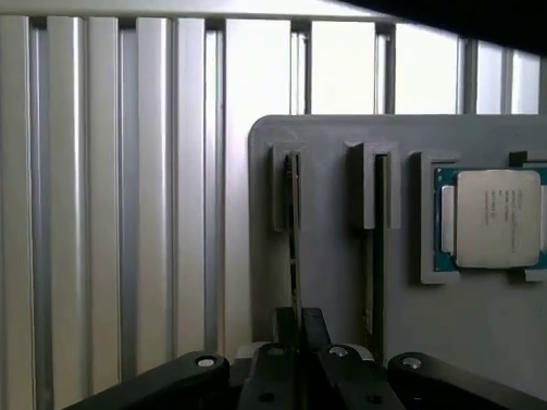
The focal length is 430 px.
1. Looking at this photo, what's the depth of point [164, 34]? Give it in inches. Format: JSON
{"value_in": 7.7}
2. How far away from the viewer does point [336, 176] sit? Give it in inches. Format: JSON
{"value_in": 7.6}
3. How long would a straight line from point [408, 50] to point [81, 283] be? Give it in inches. Format: JSON
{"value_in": 7.4}
4. Checking: how far is point [81, 283] from my camera right now? Give it in inches. Format: JSON
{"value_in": 7.7}
5. If you measured from the camera, would point [103, 406] or point [37, 153] be closer? Format: JSON
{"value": "point [103, 406]"}
6. how far apart point [103, 406] and point [171, 207]
Give it in inches. Format: JSON
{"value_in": 4.8}
7. How far is point [408, 50] from where the picture was taken? Give it in inches. Format: JSON
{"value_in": 8.0}
8. Give me the range from the camera to point [171, 207]. Give it in inches. Format: JSON
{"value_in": 7.8}
